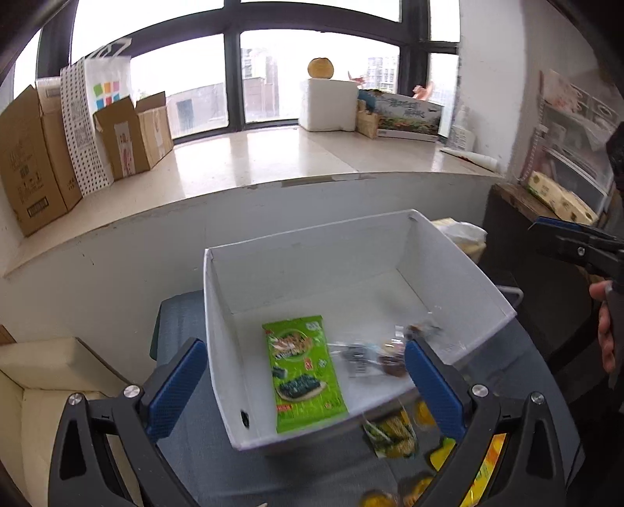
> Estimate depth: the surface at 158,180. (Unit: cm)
~40.2 centimeters
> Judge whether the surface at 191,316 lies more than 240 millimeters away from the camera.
yes
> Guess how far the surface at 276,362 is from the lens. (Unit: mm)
~255 millimeters
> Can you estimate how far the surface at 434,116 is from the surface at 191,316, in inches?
~36.1 inches
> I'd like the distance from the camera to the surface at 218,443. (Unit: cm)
~19.6 centimeters
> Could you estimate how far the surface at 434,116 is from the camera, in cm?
~62.5 centimeters
